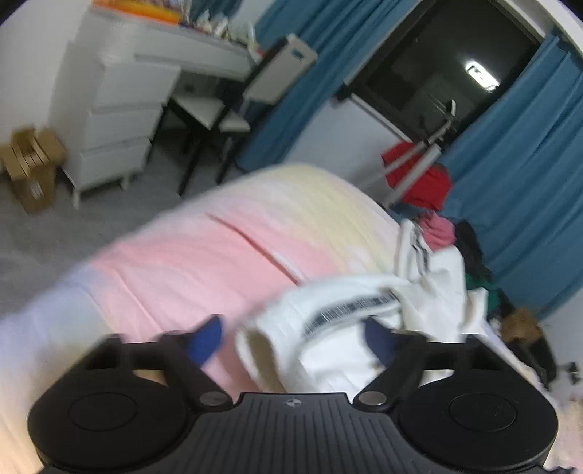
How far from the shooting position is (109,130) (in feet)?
2.499

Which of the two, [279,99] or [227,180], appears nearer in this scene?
[279,99]

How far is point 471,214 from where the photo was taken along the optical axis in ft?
5.089

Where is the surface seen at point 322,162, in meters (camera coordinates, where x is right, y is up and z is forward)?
(0.200, 0.623, 1.825)

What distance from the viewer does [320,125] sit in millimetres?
1717

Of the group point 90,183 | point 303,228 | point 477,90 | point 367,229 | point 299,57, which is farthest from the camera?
point 477,90

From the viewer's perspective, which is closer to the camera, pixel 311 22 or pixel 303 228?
pixel 303 228

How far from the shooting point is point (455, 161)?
4.671 feet

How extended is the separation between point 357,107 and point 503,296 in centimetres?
173.4

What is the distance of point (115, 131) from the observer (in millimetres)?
795

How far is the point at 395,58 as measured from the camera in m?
1.428

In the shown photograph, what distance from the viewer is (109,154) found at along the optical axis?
0.852 meters

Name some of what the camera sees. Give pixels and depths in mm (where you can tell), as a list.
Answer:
- bed (190, 263): 280 mm
- chair (234, 124): 1305 mm
- white dresser (116, 120): 763 mm
- white garment (349, 328)

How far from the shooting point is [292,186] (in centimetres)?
55.1

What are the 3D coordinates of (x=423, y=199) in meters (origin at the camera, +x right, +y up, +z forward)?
(0.711, 0.286, 1.355)

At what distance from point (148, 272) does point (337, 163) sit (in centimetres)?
173.1

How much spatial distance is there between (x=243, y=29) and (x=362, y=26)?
0.737 meters

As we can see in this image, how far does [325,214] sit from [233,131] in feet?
3.297
